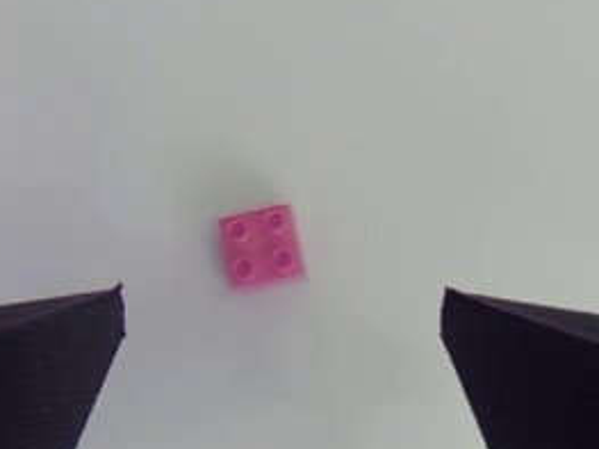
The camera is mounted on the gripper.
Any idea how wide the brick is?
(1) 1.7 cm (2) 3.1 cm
(2) 3.1 cm
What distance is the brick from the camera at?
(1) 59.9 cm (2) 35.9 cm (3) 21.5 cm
(3) 21.5 cm
